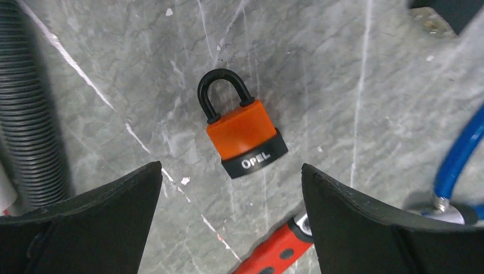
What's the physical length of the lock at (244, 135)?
~7.3 cm
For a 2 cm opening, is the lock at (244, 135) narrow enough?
Nope
